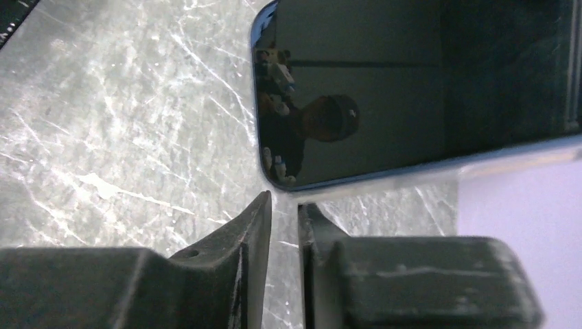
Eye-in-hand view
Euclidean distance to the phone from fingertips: 8.9 cm
